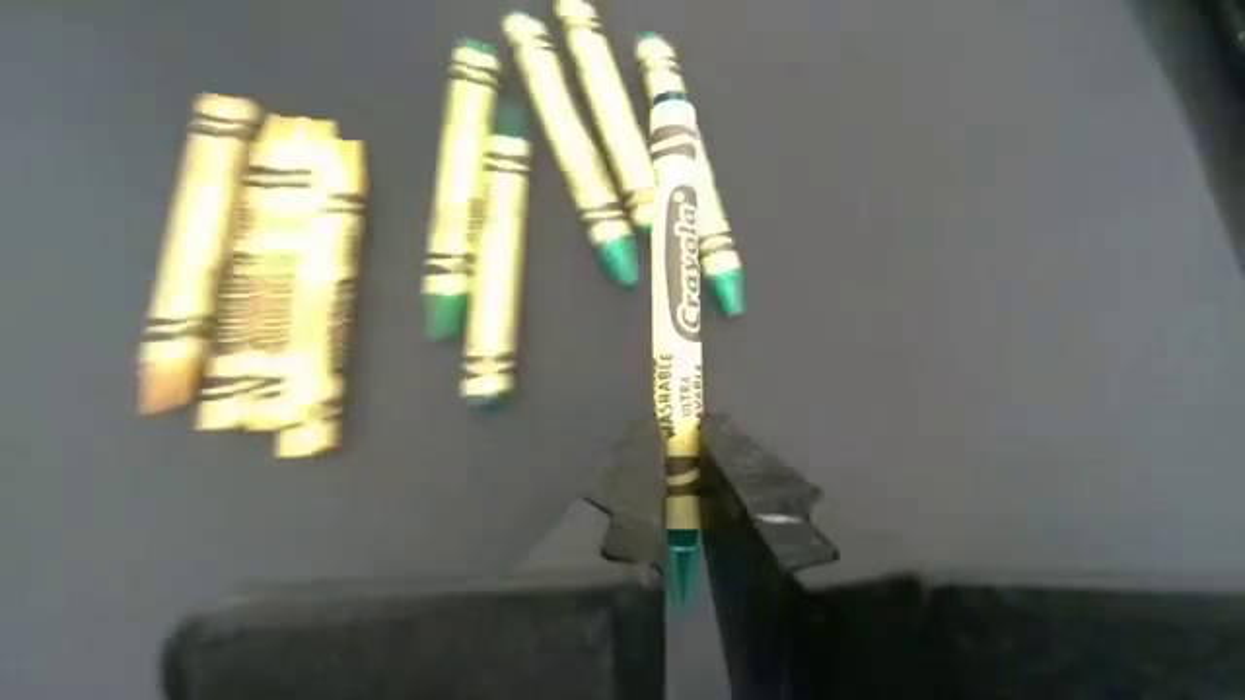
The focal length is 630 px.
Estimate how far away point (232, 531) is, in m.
0.17
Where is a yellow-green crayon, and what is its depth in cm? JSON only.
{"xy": [473, 59], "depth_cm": 19.5}
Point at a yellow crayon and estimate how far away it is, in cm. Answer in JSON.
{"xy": [226, 115], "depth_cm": 18.7}
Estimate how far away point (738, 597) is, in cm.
7.9
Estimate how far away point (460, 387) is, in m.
0.18
